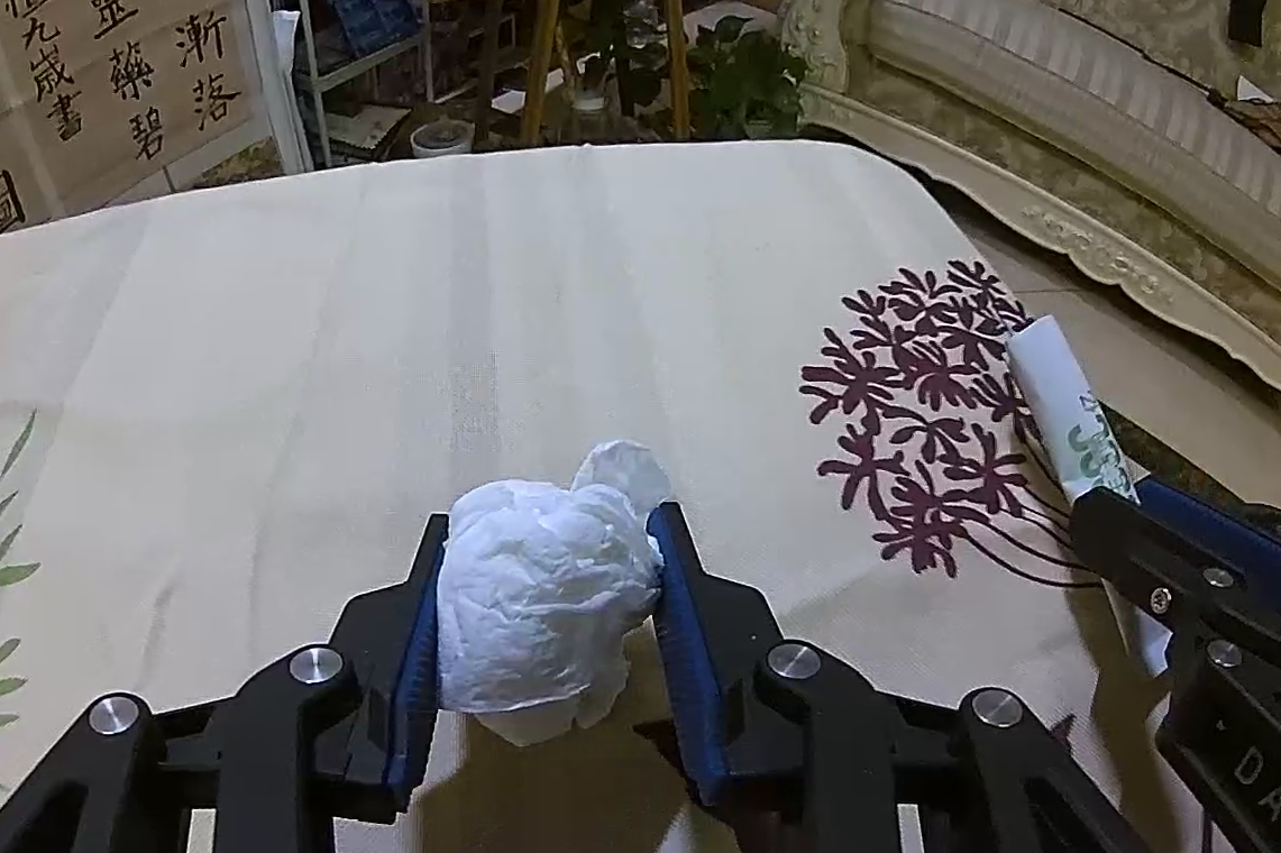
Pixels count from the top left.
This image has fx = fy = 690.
<question>A bar sliding in from the right side of the image would reach which one last, the crumpled white tissue ball or the tube?</question>
<answer>the crumpled white tissue ball</answer>
<question>Treating the picture as a map oriented with north at the top, which is further south: the tube or the crumpled white tissue ball?</question>
<answer>the crumpled white tissue ball</answer>
<question>Moving the tube away from the photo's centre by pulling: which side is the puller on, left or right?</question>
<answer>right</answer>
<question>Discarding the one that sits lower in the picture, which of the tube or the crumpled white tissue ball is kept?</question>
<answer>the tube</answer>
<question>To bring the camera into contact with one of the crumpled white tissue ball or the tube, which needs less travel?</question>
<answer>the crumpled white tissue ball</answer>
